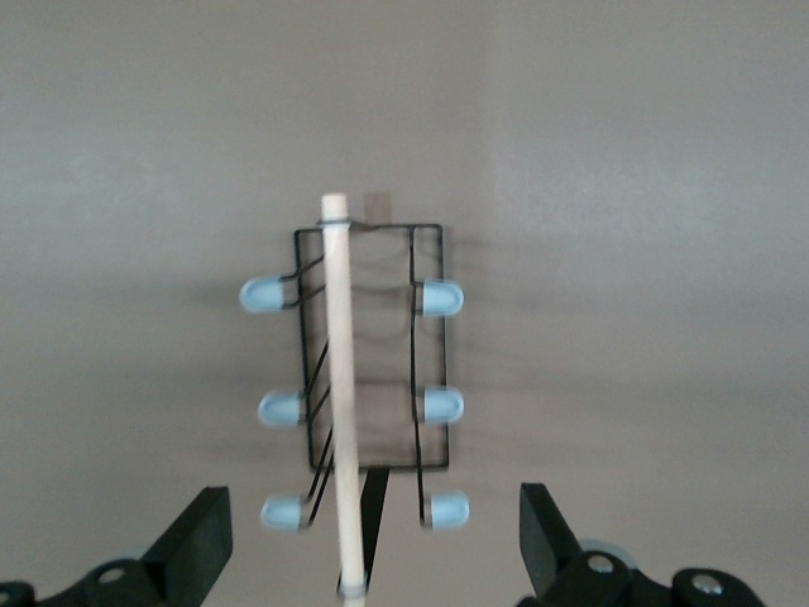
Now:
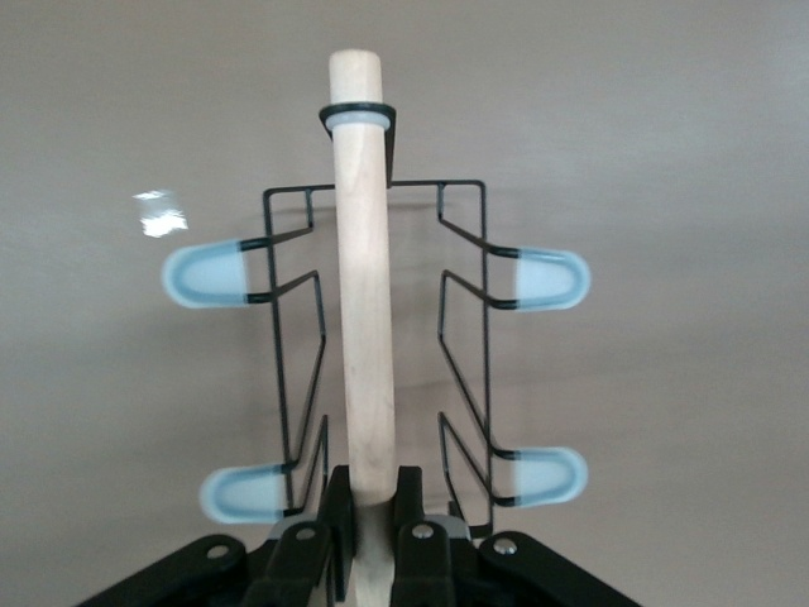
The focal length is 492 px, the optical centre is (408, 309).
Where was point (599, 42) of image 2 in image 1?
[770, 138]
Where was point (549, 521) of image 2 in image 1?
[638, 522]
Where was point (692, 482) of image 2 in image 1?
[766, 515]
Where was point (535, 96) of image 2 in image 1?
[706, 173]
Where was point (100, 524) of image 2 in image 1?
[275, 449]
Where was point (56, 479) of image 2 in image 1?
[249, 406]
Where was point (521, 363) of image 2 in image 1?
[645, 387]
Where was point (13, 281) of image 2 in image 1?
[254, 243]
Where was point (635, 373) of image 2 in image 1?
[737, 414]
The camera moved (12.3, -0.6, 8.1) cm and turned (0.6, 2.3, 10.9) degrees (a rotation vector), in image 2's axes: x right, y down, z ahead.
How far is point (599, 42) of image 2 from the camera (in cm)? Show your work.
Same point in image 1: (770, 138)
Lens distortion: small
With the camera's turn undone = (770, 138) rotated by (-0.6, -2.3, -10.9) degrees = (702, 87)
Parallax in x = 702 - 599 = 103 px
Pixels from centre = 702 - 408 = 294 px
Depth = (focal length · move right - pixels from centre · move ahead) / parallax = (492 · 12.3 - 294 · 8.1) / 103 = (6051.6 - 2381.4) / 103 = 3670.2 / 103 = 35.6 cm
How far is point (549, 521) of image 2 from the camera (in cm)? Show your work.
Same point in image 1: (638, 522)
Lens distortion: small
With the camera's turn undone = (638, 522) rotated by (-0.6, -2.3, -10.9) degrees = (651, 479)
Parallax in x = 651 - 549 = 102 px
Pixels from centre = 651 - 408 = 243 px
Depth = (focal length · move right - pixels from centre · move ahead) / parallax = (492 · 12.3 - 243 · 8.1) / 102 = (6051.6 - 1968.3) / 102 = 4083.3 / 102 = 40.0 cm
